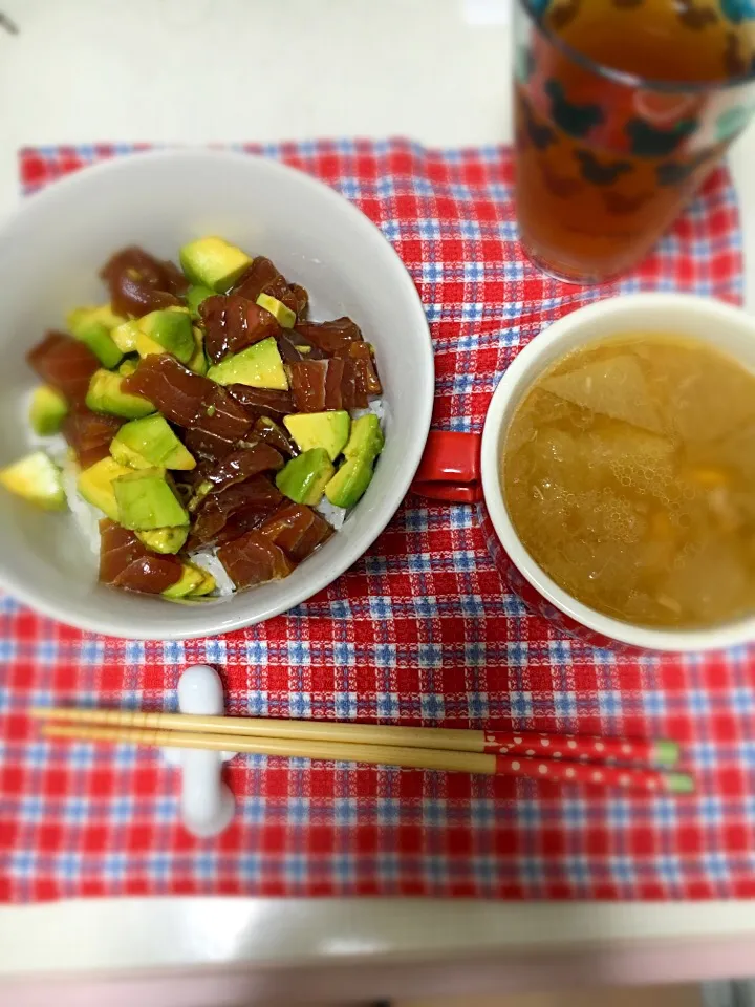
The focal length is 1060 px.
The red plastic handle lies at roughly 32.5 cm from the camera.
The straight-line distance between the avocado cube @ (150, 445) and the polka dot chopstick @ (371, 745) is 12.1 cm.
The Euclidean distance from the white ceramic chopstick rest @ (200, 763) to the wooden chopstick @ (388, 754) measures 6.0 cm.
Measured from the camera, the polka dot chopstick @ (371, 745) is 34.2 cm away.
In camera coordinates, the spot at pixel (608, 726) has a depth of 35.6 cm.
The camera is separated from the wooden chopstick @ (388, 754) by 33.9 cm.
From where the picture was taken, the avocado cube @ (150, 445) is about 34.4 cm away.
